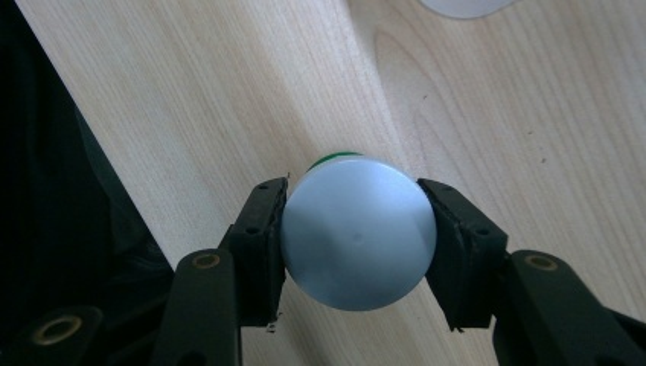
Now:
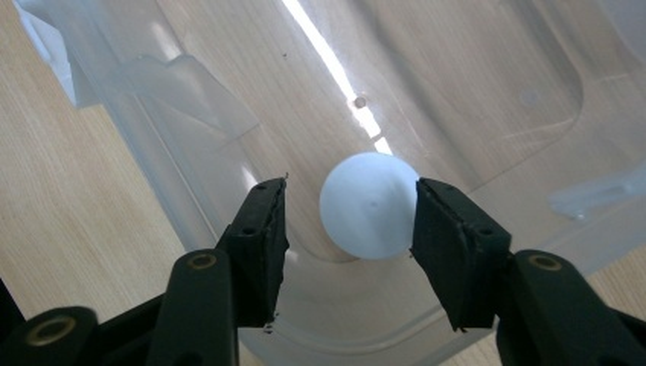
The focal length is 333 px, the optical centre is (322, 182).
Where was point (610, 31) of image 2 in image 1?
out of view
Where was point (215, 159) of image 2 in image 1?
out of view
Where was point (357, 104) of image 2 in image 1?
out of view
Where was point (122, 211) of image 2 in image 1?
out of view
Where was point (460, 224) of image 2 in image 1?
on the gripper
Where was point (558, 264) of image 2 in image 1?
on the gripper
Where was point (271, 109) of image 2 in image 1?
out of view
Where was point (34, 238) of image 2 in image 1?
out of view
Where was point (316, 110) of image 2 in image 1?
out of view
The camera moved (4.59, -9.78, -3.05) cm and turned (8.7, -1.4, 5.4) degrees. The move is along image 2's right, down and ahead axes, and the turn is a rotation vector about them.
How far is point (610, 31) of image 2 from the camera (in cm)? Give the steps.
Match in image 1: out of view, so can't triangulate
Depth by eye ≈ 17.7 cm
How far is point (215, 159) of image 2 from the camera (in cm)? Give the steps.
Match in image 1: out of view, so can't triangulate
Depth by eye ≈ 18.2 cm
